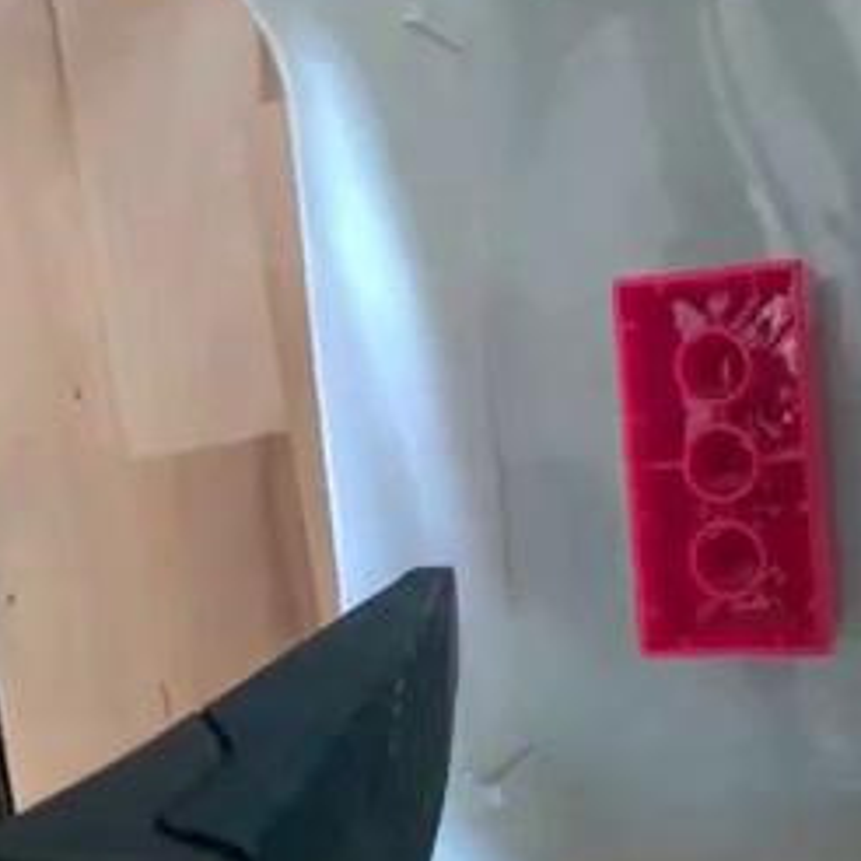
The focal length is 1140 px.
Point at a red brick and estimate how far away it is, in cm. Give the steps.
Position in the image: (715, 456)
Edges: (712, 268), (741, 655)
Span in pixels = √((741 − 712)² + (655 − 268)²) = 388 px
Real span ≈ 6.5 cm
Depth = focal length × real span / span in pixels = 1140 × 6.5 / 388 = 19.1 cm
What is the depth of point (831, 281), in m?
0.204
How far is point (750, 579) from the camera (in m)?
0.190
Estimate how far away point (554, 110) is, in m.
0.218
